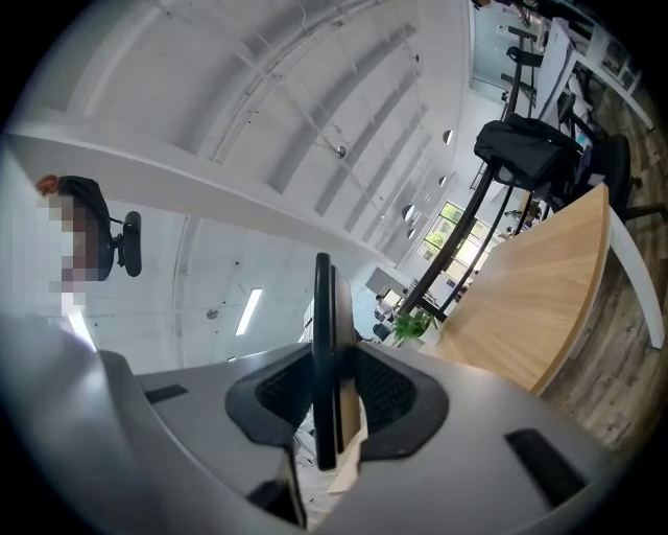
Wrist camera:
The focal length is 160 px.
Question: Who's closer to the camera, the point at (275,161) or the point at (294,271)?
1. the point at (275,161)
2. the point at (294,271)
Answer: 1.

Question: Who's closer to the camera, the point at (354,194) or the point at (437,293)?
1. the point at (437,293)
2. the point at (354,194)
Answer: 2.

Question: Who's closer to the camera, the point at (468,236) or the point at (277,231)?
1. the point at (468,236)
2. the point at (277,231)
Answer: 2.

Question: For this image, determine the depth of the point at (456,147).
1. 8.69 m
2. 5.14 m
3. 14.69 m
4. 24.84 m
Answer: 2.

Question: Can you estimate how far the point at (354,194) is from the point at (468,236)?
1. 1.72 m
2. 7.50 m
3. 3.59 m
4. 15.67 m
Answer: 2.

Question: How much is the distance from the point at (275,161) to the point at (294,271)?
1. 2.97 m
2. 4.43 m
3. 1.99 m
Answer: 1.

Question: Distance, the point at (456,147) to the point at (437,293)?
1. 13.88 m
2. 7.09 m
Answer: 2.

